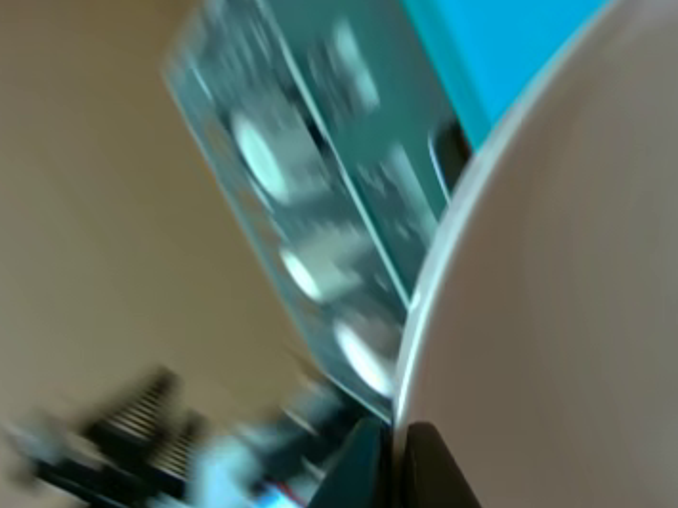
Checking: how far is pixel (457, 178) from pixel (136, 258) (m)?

0.657 m

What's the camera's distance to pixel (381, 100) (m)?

Looks like 0.450 m.

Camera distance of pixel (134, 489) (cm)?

Looks like 48.8 cm.

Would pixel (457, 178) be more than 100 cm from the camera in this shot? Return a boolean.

False

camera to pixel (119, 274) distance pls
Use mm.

About 986 mm.

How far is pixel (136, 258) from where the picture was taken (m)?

It's 0.990 m away.

